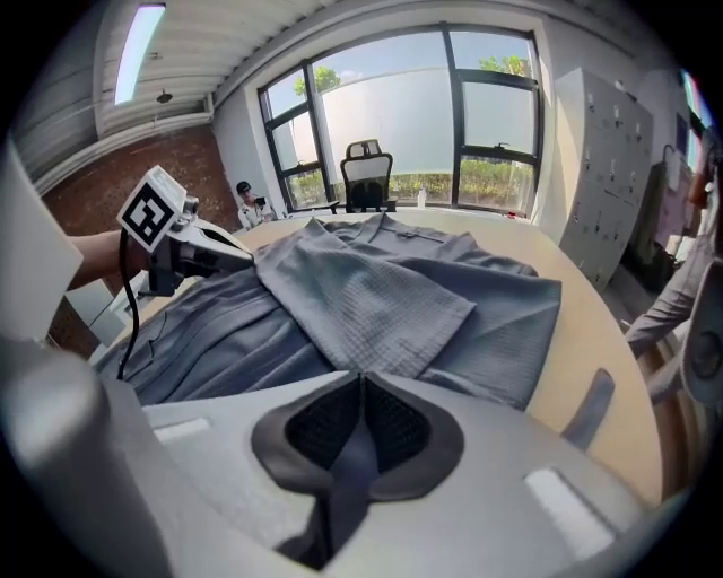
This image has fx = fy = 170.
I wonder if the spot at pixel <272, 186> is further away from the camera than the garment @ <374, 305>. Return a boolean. True
